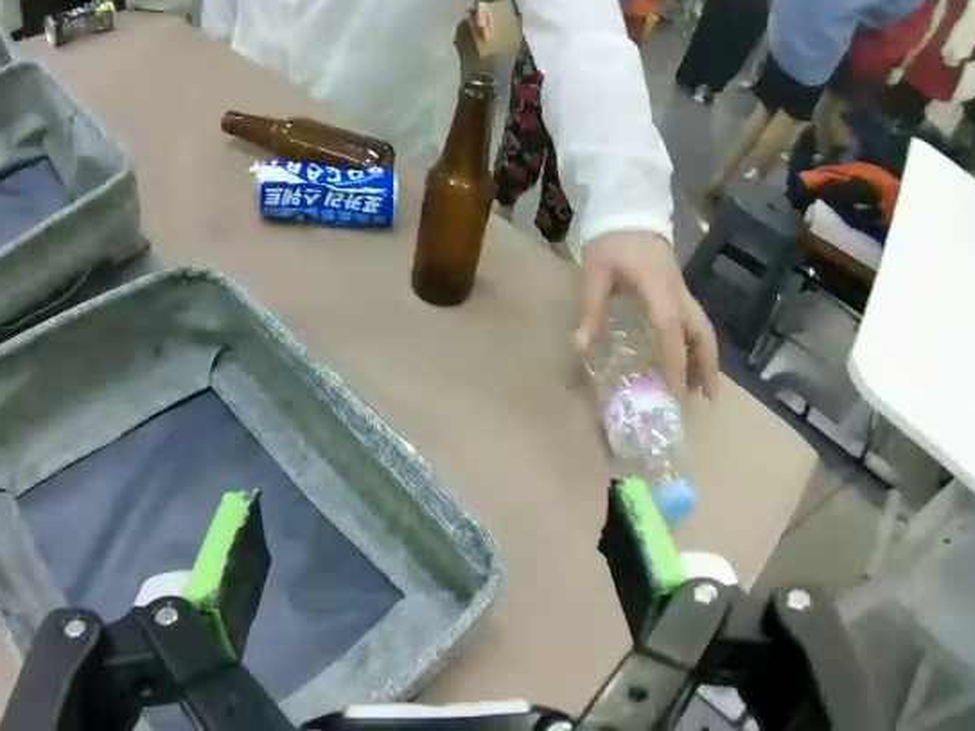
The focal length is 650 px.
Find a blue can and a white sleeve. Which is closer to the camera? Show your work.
Blue can: at (316, 193), depth ≈ 57.1 cm
White sleeve: at (595, 97), depth ≈ 48.9 cm
Compare the depths: 48.9 < 57.1
Closer: white sleeve
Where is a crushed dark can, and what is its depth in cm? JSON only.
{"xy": [92, 17], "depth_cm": 86.2}
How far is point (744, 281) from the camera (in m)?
1.969
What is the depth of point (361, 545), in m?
0.365
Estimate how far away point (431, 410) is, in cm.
46.0
